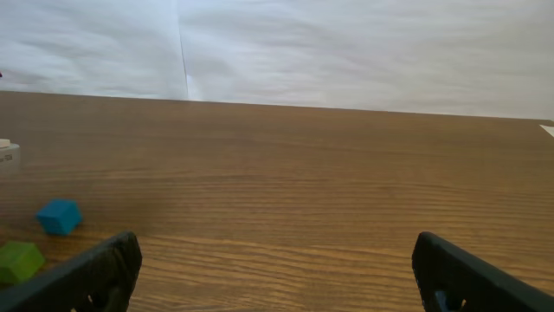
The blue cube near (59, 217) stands 25mm high.
